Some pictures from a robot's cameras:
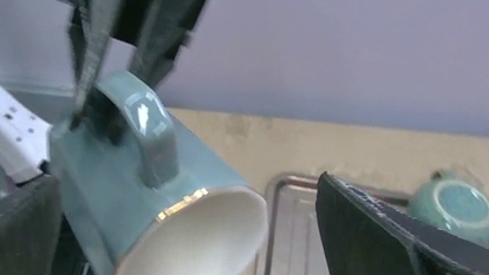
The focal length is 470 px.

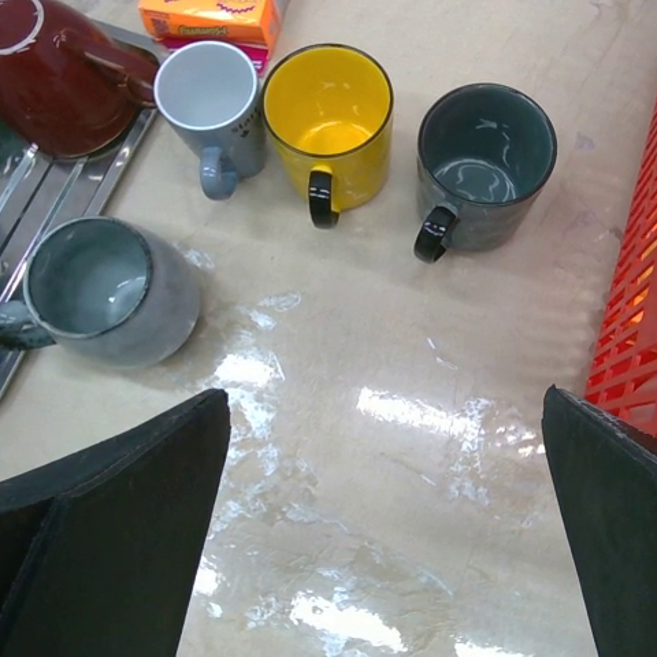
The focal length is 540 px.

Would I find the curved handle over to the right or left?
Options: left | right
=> right
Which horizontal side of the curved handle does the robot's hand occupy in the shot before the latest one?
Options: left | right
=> right
